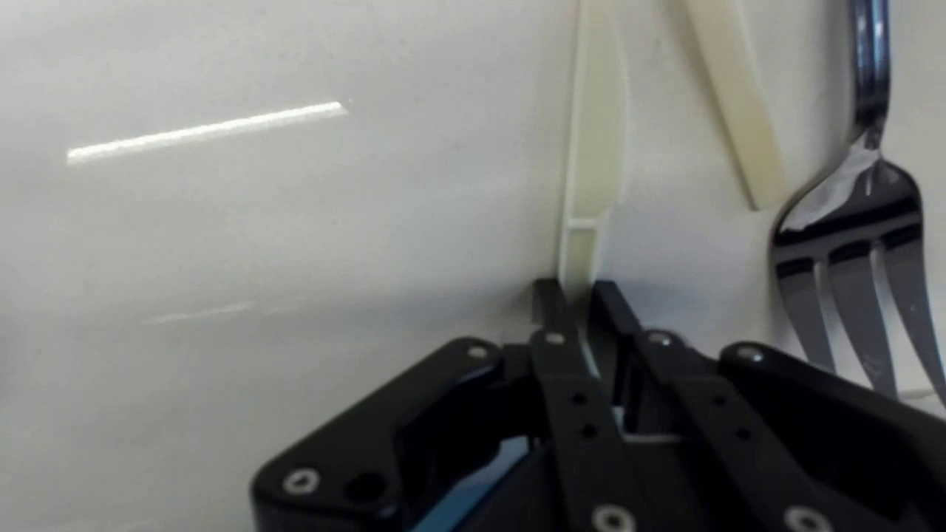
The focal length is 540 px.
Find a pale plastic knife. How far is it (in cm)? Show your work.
Location: (595, 148)
Endpoints: (567, 146), (625, 151)
Size in pixels = √((625 - 567)² + (151 - 146)²) = 58 px
Real size ≈ 1.7 cm
Depth = focal length × real size / size in pixels = 540 × 1.7 / 58 = 15.8 cm
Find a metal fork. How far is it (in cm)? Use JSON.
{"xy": [851, 222], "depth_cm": 16.2}
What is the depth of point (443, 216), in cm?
16.4
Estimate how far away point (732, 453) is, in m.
0.083
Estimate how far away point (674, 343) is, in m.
0.128
